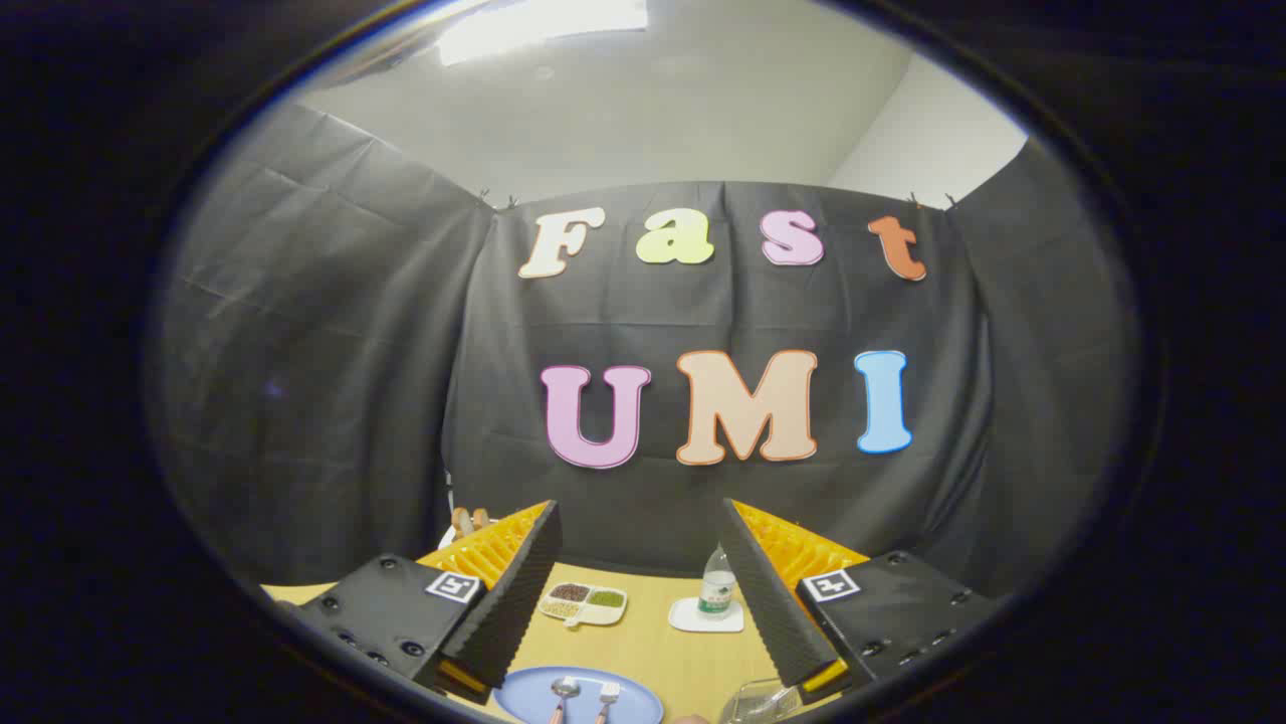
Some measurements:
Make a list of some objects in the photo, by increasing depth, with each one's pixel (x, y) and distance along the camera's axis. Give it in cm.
white divided tray: [573, 612]; 44.2 cm
plastic bottle: [718, 578]; 45.2 cm
blue letter: [886, 431]; 65.9 cm
orange letter: [895, 240]; 79.6 cm
orange letter: [718, 393]; 80.0 cm
purple letter: [790, 240]; 88.5 cm
purple letter: [564, 384]; 88.9 cm
orange letter: [556, 231]; 105.0 cm

